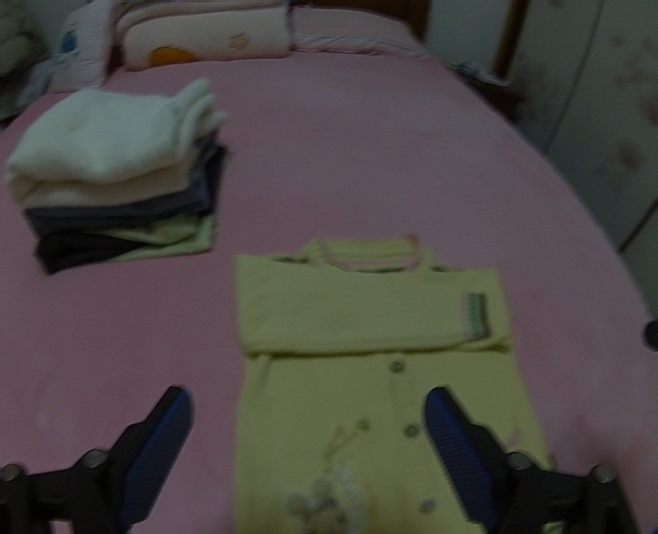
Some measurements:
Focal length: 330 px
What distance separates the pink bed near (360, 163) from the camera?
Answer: About 57.6 cm.
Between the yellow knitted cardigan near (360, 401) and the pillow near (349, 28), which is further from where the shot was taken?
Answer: The pillow.
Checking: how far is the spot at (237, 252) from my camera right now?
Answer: About 40.6 cm.
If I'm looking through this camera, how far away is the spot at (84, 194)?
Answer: About 30.6 cm.
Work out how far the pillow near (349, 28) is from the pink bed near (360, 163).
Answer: About 106.7 cm.
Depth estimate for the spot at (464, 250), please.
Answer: About 45.9 cm.
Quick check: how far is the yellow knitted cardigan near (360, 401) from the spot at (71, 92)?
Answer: About 137.4 cm.
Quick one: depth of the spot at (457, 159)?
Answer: About 64.8 cm.
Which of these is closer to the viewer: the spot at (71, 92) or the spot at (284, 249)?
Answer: The spot at (284, 249).
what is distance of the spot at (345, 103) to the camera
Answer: About 77.8 cm.
